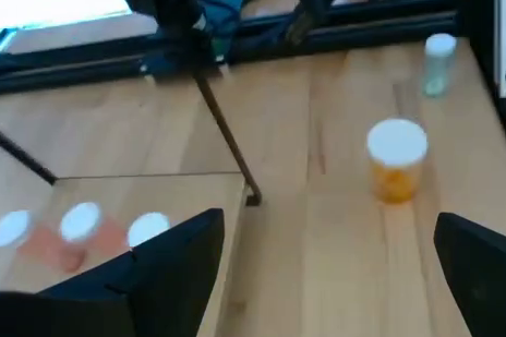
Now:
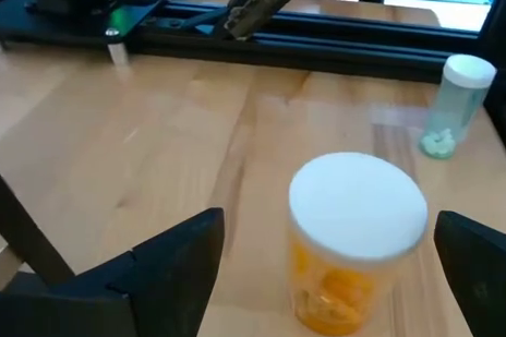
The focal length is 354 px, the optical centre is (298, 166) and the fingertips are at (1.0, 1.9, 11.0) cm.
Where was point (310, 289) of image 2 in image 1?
[382, 183]
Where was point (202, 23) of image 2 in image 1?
[269, 36]
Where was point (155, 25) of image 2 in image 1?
[241, 45]
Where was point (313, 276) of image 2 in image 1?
[383, 176]
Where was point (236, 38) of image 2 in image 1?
[294, 43]
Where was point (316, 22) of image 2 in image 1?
[345, 11]
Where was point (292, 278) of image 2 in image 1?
[373, 179]
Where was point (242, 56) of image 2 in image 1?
[300, 51]
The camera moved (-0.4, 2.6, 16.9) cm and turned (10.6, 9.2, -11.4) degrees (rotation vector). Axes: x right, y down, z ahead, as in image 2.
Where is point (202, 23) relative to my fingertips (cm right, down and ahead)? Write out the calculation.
Same point in image 1: (269, 36)
Lens distortion: small
Without the rotation = (269, 36) rotated by (-10.6, -9.2, 11.4) degrees = (233, 96)
Disparity in y = 96 - 23 = 73 px
Pixels from centre = 96 - 166 = -70 px
Depth = (focal length × move down - pixels from centre × move ahead) / disparity = (354 × 2.6 - (-70) × 16.9) / 73 = (920.4 - (-1183)) / 73 = 2103.4 / 73 = 28.8 cm
Right of the camera = (x - centre x) × depth / focal length = (202 - 298) × 28.8 / 354 = -7.8 cm
Down from the camera = (y - centre y) × depth / focal length = (23 - 166) × 28.8 / 354 = -11.6 cm
Offset = (right, down, depth) - fingertips = (-7.8, -11.6, 28.8) - (1.0, 1.9, 11.0) = (-8.8, -13.5, 17.8) cm
Between the fingers? no
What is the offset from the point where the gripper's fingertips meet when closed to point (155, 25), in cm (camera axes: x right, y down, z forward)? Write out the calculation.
Same point in image 1: (241, 45)
Lens distortion: small
Without the rotation = (241, 45) rotated by (-10.6, -9.2, 11.4) degrees = (204, 97)
Disparity in y = 97 - 25 = 72 px
Pixels from centre = 97 - 166 = -69 px
Depth = (focal length × move down - pixels from centre × move ahead) / disparity = (354 × 2.6 - (-69) × 16.9) / 72 = (920.4 - (-1166.1)) / 72 = 2086.5 / 72 = 29.0 cm
Right of the camera ≈ -11.8 cm
Down from the camera ≈ -11.7 cm
Offset = (right, down, depth) - fingertips = (-11.8, -11.7, 29.0) - (1.0, 1.9, 11.0) = (-12.8, -13.6, 18.0) cm
Between the fingers? no
